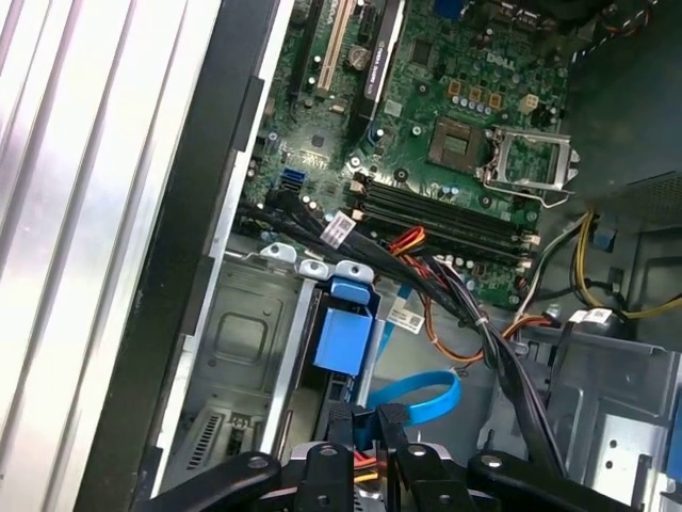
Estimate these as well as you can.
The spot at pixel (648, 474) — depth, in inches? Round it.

8 inches

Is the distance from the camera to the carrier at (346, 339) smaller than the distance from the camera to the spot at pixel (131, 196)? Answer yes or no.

Yes

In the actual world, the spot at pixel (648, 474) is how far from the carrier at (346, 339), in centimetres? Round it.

16 centimetres

